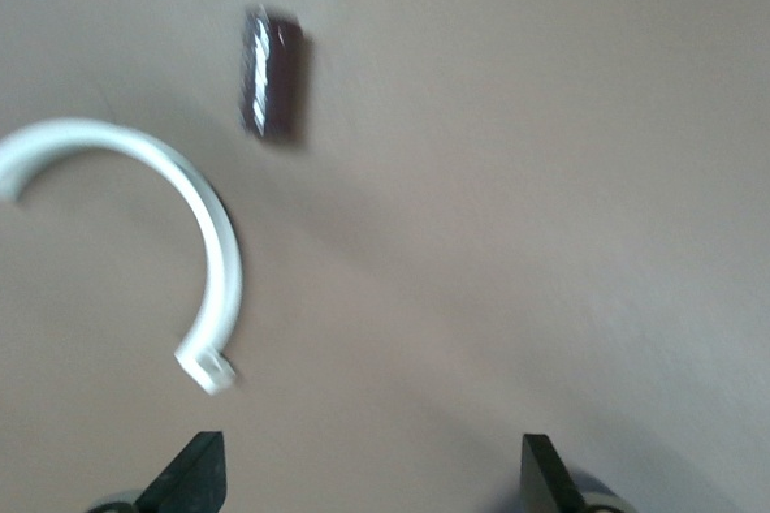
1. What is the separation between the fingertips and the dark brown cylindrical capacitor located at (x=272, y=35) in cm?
21.4
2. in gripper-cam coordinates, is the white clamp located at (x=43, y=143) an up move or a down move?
up
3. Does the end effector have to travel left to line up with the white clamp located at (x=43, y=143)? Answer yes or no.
yes
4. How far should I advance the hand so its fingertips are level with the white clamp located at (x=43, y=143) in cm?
12.4
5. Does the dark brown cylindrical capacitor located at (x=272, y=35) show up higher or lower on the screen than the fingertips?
higher
